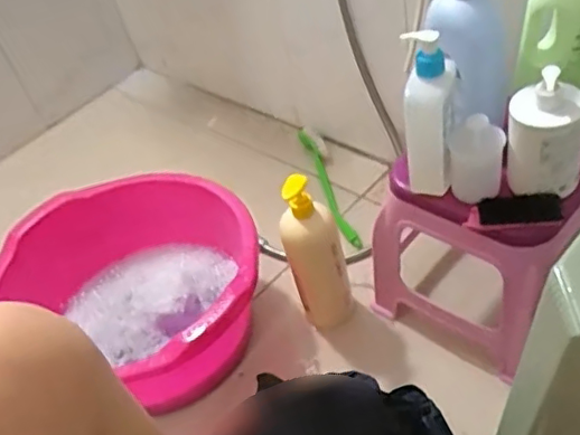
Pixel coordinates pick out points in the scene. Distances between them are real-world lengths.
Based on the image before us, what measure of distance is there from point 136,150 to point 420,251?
2.294 feet

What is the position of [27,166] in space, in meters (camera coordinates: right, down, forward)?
(-0.561, -0.102, 1.500)

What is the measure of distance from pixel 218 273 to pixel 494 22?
0.583 meters

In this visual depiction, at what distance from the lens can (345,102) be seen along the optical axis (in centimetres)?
188.1

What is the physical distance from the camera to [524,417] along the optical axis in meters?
0.486

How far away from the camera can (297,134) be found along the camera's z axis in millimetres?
1369

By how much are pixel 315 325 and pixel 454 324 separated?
24.6 centimetres

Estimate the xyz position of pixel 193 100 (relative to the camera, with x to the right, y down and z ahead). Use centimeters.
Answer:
(-21.7, -26.3, 158.5)

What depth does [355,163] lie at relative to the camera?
132.9cm

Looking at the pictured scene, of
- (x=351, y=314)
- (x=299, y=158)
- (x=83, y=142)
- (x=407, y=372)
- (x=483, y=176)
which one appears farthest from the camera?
(x=83, y=142)

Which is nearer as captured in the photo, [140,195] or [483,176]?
[483,176]

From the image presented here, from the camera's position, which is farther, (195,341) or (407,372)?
(407,372)

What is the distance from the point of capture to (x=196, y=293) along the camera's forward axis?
1091mm

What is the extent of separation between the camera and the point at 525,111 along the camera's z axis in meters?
0.718

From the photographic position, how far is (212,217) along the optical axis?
110.0 centimetres

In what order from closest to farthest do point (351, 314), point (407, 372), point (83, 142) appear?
point (407, 372) < point (351, 314) < point (83, 142)

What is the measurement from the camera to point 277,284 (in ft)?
3.756

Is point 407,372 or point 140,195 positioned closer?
point 407,372

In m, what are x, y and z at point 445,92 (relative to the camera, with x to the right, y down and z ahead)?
(0.170, -0.134, 0.719)

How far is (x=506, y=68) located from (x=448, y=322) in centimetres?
35.3

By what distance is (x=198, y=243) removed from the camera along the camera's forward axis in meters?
1.139

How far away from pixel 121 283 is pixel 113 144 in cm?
50.1

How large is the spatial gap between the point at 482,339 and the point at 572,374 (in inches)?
19.32
